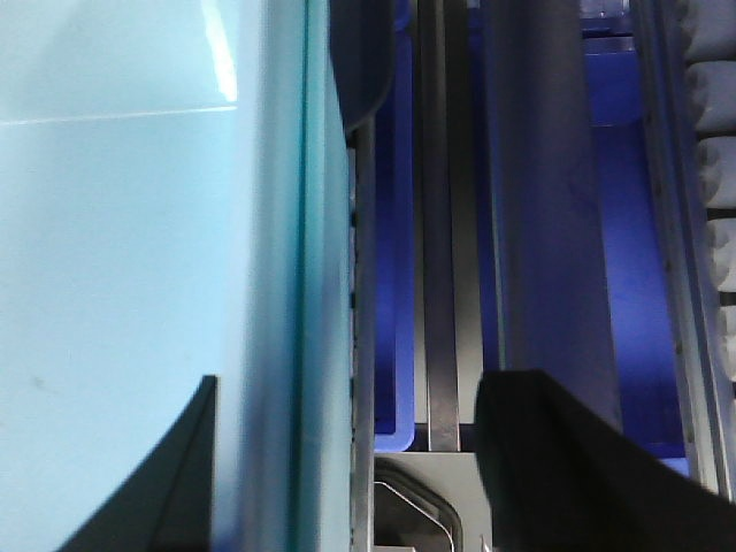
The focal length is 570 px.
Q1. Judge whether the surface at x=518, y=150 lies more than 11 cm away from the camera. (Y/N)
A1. Y.

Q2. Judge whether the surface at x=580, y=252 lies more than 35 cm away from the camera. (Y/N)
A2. N.

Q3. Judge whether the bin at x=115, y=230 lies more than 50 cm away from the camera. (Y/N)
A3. N.

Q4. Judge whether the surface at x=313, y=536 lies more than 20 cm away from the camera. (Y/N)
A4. N.

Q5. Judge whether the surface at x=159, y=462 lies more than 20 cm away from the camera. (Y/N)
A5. N.

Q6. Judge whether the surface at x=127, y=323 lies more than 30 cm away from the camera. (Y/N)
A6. N.

